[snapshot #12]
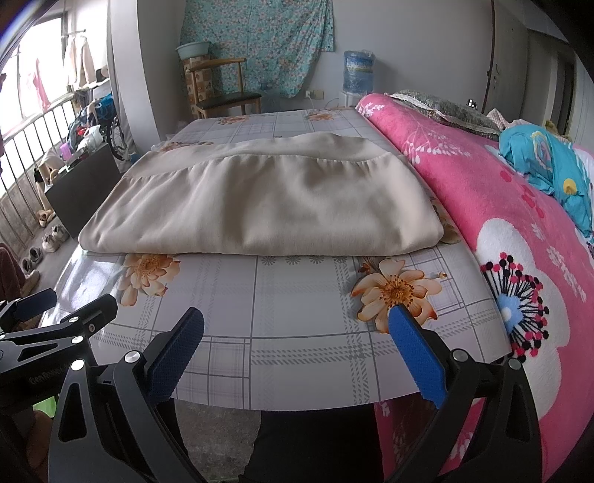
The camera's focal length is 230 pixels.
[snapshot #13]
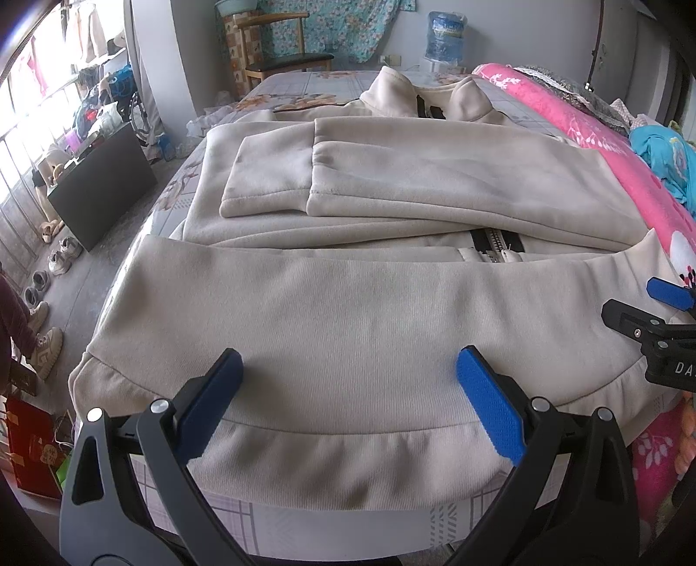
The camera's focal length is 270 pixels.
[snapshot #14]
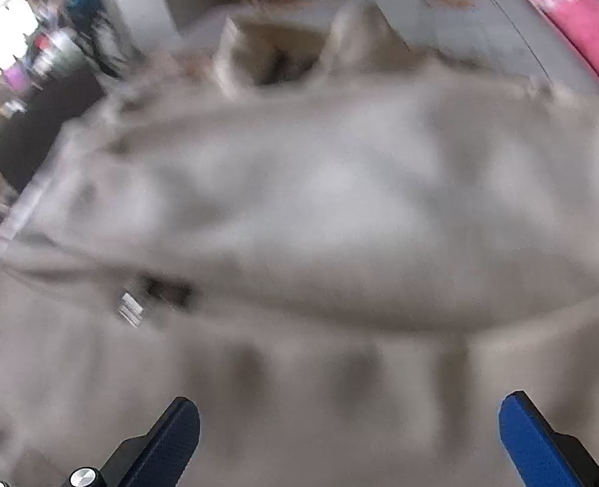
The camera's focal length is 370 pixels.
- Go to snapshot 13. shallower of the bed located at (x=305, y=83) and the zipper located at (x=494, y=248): the zipper
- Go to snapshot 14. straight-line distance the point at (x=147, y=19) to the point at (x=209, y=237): 72.7 inches
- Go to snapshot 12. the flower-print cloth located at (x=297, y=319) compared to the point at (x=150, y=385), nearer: the point at (x=150, y=385)
